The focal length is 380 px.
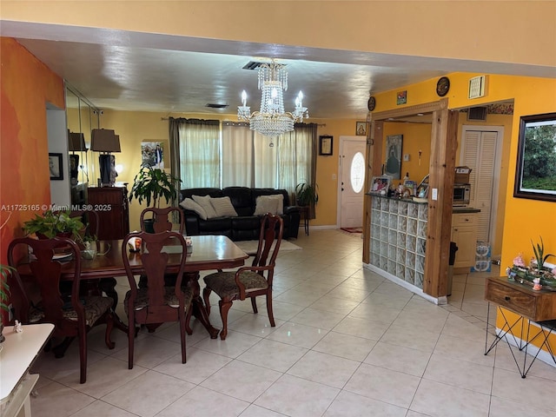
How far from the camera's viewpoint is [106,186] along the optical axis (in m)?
5.30

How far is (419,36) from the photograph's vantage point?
77.6 inches

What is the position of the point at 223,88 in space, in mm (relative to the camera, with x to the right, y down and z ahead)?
(-669, -1483, 4719)

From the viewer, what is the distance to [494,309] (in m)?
3.90

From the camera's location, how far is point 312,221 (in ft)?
27.3

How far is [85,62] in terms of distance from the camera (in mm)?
3443

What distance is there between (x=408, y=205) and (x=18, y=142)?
384 cm

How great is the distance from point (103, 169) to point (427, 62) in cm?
470

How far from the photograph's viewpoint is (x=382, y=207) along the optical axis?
5.02 meters

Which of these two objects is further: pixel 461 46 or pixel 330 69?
pixel 330 69

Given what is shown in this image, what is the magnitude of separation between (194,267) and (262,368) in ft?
2.91

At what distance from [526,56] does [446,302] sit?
2.70 m

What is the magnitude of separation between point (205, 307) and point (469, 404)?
214 cm

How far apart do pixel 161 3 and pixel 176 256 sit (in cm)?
186

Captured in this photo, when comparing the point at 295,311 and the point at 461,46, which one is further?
the point at 295,311

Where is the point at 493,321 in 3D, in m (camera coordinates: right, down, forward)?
(2.04, 1.07, 3.63)

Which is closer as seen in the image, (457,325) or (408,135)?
(457,325)

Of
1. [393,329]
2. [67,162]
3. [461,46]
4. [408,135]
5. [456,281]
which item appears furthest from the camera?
[408,135]

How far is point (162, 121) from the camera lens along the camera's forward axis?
7156mm

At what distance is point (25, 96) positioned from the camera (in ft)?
9.66

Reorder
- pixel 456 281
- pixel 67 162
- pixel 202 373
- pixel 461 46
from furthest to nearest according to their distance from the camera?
pixel 456 281, pixel 67 162, pixel 202 373, pixel 461 46

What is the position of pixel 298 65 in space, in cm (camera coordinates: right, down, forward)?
(19, -131, 352)

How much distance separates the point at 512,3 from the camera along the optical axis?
2.05 meters
